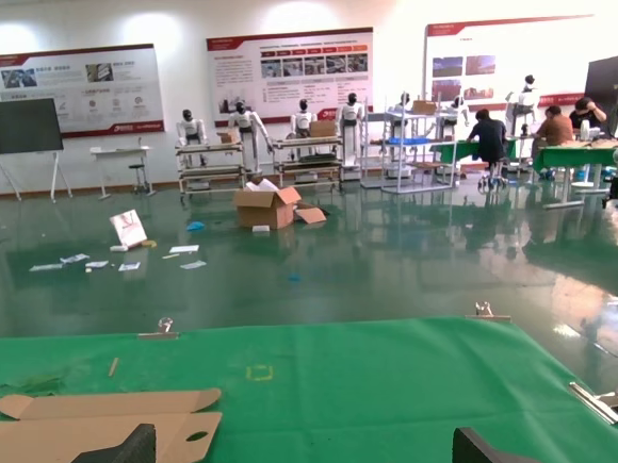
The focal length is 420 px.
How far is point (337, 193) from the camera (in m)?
6.495
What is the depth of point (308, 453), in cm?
46.6
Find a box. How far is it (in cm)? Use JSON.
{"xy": [259, 208], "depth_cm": 440.7}
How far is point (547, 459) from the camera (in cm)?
43.8
